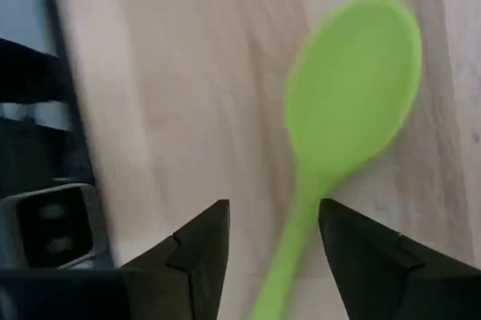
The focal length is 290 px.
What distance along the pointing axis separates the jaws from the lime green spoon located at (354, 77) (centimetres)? Approx. 2.0 cm
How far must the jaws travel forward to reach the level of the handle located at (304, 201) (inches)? Approx. 0.9 in
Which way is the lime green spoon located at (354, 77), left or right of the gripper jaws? Right
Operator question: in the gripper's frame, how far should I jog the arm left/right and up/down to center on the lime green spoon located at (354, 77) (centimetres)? Right: 3.2 cm, then up: 4.7 cm
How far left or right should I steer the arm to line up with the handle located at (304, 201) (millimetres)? Right: 17 mm
